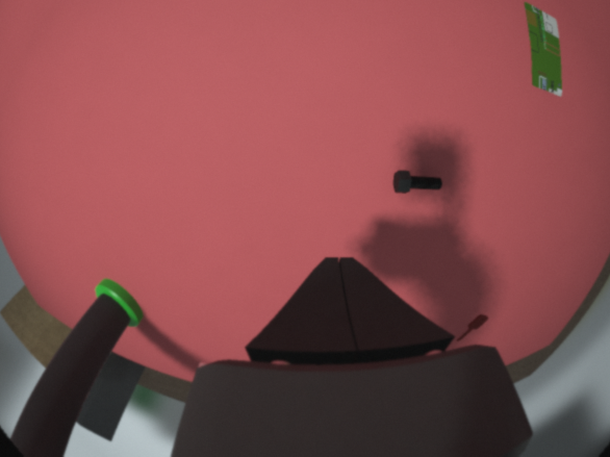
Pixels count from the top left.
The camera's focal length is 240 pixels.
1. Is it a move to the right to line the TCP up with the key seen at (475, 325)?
yes
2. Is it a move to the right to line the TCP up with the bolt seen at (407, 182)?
yes
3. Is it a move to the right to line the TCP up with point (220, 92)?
no
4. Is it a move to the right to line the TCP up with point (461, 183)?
yes
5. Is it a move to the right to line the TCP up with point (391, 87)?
yes
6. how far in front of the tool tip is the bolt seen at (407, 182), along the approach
The bolt seen at (407, 182) is 7.2 centimetres ahead.
